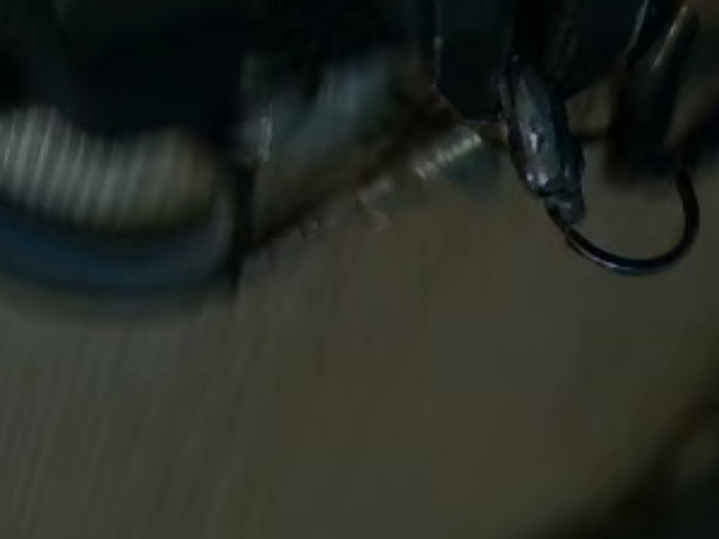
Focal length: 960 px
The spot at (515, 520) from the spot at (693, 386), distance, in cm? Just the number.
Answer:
6.2
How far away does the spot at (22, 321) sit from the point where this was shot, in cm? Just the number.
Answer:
18.0
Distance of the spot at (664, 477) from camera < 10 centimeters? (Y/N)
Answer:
N
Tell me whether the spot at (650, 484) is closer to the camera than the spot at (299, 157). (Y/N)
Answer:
N
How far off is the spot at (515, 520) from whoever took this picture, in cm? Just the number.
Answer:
26.0
